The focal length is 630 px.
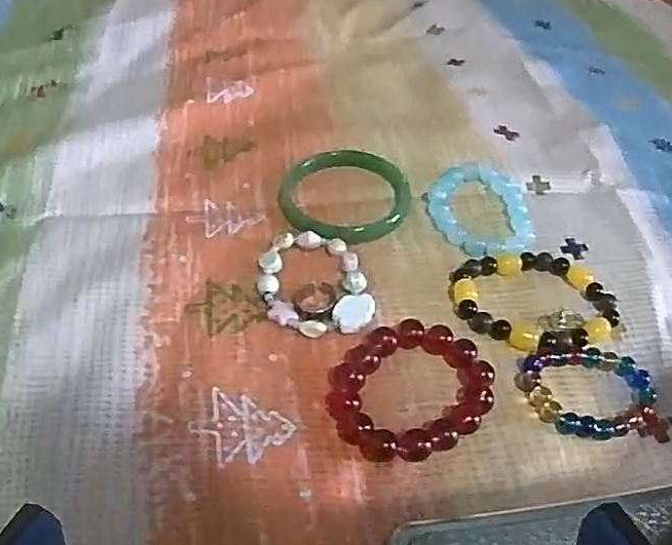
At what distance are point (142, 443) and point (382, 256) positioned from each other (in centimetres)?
15.9

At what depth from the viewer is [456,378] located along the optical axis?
10.74 inches

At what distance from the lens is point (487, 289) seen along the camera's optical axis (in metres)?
0.32

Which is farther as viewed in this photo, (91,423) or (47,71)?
(47,71)

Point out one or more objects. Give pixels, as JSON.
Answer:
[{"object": "green ring", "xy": [343, 201]}]

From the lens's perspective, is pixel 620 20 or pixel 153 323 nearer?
pixel 153 323

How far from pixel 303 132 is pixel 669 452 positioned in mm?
289

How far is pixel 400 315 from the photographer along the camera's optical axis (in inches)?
11.85

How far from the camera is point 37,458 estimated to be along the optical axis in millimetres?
225

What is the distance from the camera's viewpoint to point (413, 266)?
32.7 cm

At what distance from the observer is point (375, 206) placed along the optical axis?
0.36 m

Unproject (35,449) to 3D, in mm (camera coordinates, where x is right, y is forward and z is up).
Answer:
(-122, 228, -69)

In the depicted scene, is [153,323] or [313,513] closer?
[313,513]

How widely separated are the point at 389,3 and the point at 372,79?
17.2 centimetres

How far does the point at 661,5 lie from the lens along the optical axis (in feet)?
2.44

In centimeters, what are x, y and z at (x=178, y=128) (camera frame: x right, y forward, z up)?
(-10.3, 40.2, 9.6)

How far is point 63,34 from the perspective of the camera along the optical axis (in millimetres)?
503

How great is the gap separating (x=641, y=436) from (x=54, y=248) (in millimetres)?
309
